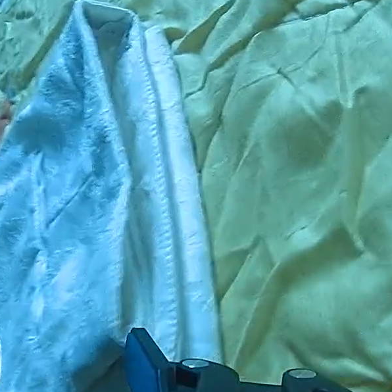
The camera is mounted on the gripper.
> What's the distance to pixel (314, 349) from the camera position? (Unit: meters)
0.141m
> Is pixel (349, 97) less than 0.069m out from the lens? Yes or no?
No
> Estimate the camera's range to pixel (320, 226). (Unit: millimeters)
151mm
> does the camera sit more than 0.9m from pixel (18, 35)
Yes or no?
No
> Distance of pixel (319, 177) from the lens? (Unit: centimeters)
15.5cm
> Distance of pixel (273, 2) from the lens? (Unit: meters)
0.184m
